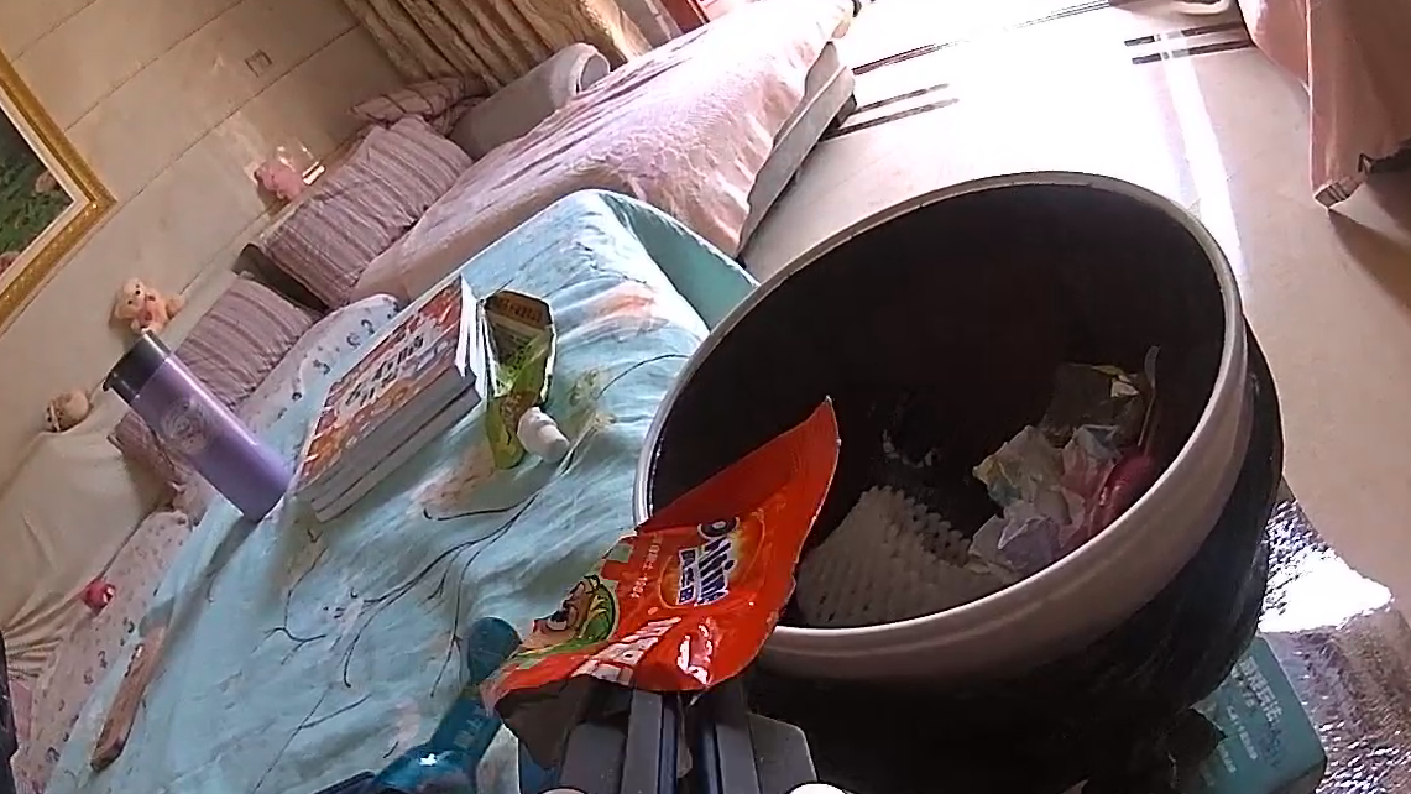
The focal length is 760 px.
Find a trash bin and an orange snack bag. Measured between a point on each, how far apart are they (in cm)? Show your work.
Trash bin: pixel (942, 311), depth: about 29.2 cm
Orange snack bag: pixel (674, 612), depth: about 11.7 cm
Offset across the image: about 13.8 cm
Depth offset = 29.2 - 11.7 = 17.5 cm
Total distance = sqrt(offset across the image^2 + depth offset^2) = sqrt(13.8^2 + 17.5^2) = 22.3 cm
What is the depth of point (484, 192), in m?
1.81
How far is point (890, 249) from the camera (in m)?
0.29
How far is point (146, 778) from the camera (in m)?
0.41
